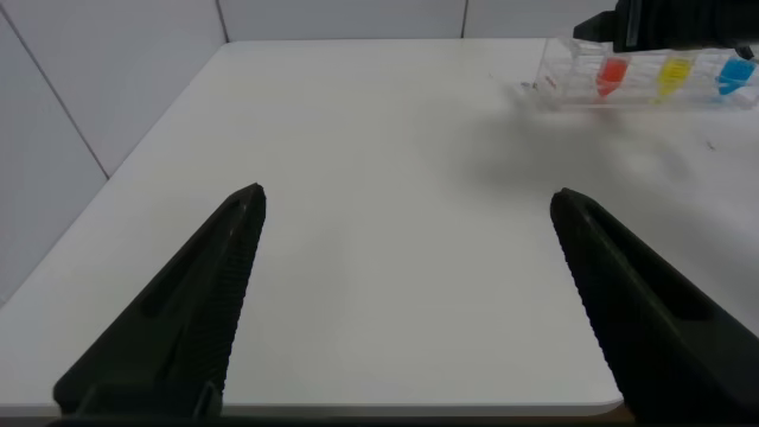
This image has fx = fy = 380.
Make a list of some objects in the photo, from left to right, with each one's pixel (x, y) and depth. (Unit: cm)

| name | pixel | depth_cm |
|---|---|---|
| clear plastic box | [572, 72] | 44.7 |
| red plastic piece | [612, 72] | 44.2 |
| yellow plastic piece | [674, 74] | 43.9 |
| blue plastic piece | [737, 72] | 44.0 |

